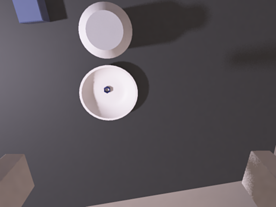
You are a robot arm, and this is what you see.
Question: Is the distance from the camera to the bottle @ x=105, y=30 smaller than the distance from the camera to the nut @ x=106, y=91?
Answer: Yes

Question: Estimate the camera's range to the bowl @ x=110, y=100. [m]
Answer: 0.294 m

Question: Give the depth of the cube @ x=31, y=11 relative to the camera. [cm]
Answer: 21.6 cm

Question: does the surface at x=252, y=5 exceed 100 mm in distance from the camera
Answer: Yes

